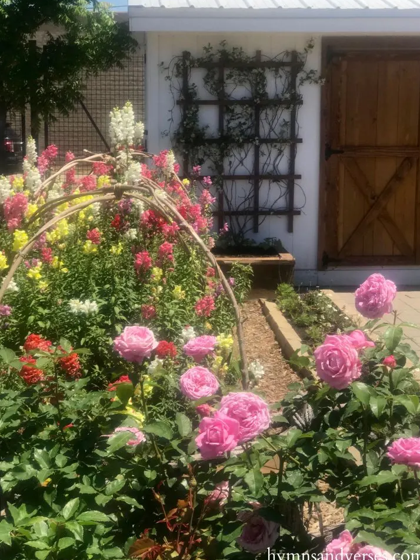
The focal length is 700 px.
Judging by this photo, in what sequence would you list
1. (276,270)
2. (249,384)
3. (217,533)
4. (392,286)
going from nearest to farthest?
(217,533) < (392,286) < (249,384) < (276,270)

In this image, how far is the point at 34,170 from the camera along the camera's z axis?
13.8ft

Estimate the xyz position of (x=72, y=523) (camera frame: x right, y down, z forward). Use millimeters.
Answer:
(-299, 528, 1518)

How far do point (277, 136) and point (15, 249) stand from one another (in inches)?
182

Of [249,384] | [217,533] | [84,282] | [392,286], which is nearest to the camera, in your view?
[217,533]

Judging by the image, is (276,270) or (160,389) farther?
(276,270)

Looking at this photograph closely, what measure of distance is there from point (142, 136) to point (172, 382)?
3144mm

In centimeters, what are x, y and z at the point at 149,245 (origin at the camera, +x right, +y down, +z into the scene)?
(-36, -21, 410)

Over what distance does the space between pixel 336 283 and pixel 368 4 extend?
9.40 feet

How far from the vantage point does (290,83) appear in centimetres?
723

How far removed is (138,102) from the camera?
15732 millimetres

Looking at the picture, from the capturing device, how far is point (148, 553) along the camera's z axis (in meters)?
1.59

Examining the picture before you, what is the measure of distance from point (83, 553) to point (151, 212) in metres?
2.60

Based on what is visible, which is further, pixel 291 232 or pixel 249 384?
pixel 291 232

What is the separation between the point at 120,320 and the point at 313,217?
4.61m

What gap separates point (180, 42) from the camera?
713 centimetres

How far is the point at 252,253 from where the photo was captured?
710 cm

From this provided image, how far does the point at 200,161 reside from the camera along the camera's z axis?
726 cm

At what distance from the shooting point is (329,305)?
6070mm

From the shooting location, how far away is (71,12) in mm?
11410

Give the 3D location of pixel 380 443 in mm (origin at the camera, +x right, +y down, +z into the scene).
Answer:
(446, 428, 1829)

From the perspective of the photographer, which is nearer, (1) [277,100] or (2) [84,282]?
(2) [84,282]

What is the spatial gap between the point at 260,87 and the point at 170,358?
4.92 m
